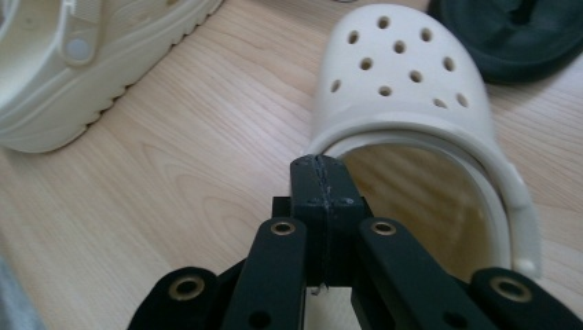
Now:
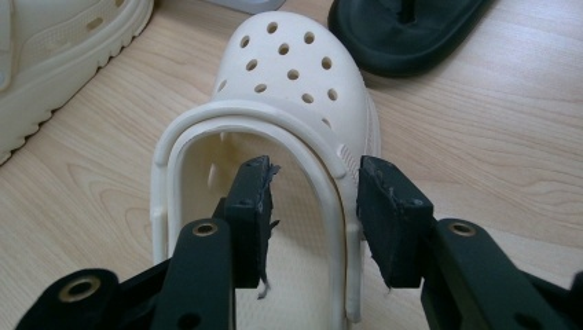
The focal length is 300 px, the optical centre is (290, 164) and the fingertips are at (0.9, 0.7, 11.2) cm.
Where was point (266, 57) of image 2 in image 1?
[381, 55]
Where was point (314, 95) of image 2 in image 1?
[445, 101]
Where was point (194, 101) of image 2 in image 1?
[274, 90]
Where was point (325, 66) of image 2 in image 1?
[448, 68]
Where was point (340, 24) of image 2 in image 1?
[443, 20]
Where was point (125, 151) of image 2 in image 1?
[201, 137]
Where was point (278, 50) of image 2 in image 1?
[393, 47]
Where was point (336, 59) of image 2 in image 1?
[458, 61]
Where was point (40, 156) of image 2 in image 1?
[114, 132]
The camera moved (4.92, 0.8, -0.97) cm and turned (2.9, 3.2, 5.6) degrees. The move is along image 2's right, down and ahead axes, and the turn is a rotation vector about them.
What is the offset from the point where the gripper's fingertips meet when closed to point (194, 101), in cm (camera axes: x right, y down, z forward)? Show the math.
Same point in image 1: (274, 90)
Lens distortion: small
Corrected for the turn = (274, 90) rotated by (-2.9, -3.2, -5.6) degrees = (251, 108)
Disparity in x = 251 - 194 = 57 px
Pixels from centre = 251 - 290 = -39 px
Depth = (focal length × move right - pixels from centre × move ahead) / disparity = (300 × 4.92 - (-39) × (-0.97)) / 57 = (1476 - 37.83) / 57 = 1438.17 / 57 = 25.2 cm
Right of the camera = (x - centre x) × depth / focal length = (194 - 290) × 25.2 / 300 = -8.1 cm
Down from the camera = (y - centre y) × depth / focal length = (101 - 164) × 25.2 / 300 = -5.3 cm
Offset = (right, down, depth) - fingertips = (-8.1, -5.3, 25.2) - (0.9, 0.7, 11.2) = (-9.0, -6.0, 14.0) cm
Between the fingers? no
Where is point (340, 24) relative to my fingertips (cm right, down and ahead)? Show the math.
Same point in image 1: (443, 20)
Lens distortion: small
Corrected for the turn = (443, 20) rotated by (-2.9, -3.2, -5.6) degrees = (406, 29)
Disparity in x = 406 - 340 = 66 px
Pixels from centre = 406 - 290 = 116 px
Depth = (focal length × move right - pixels from centre × move ahead) / disparity = (300 × 4.92 - 116 × (-0.97)) / 66 = (1476 - (-112.52)) / 66 = 1588.52 / 66 = 24.1 cm
Right of the camera ≈ 4.0 cm
Down from the camera ≈ -11.4 cm
Offset = (right, down, depth) - fingertips = (4.0, -11.4, 24.1) - (0.9, 0.7, 11.2) = (3.1, -12.1, 12.9) cm
Between the fingers? no
